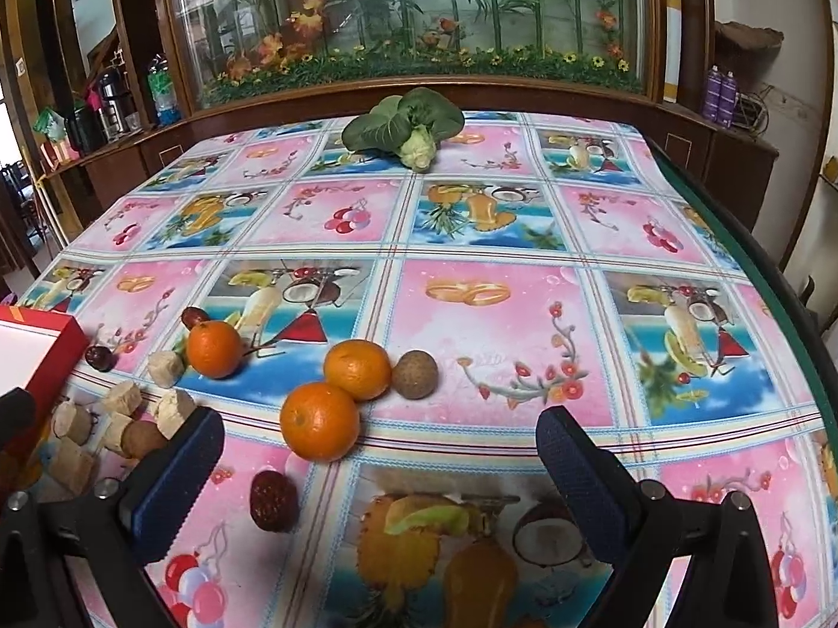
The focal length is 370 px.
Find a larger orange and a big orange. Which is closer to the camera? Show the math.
Larger orange: at (317, 417), depth ≈ 13.6 cm
Big orange: at (214, 346), depth ≈ 17.8 cm
Comparison: 13.6 < 17.8
Closer to the camera: larger orange
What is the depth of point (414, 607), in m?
0.099
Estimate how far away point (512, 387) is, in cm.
16.8
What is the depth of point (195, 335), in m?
0.179
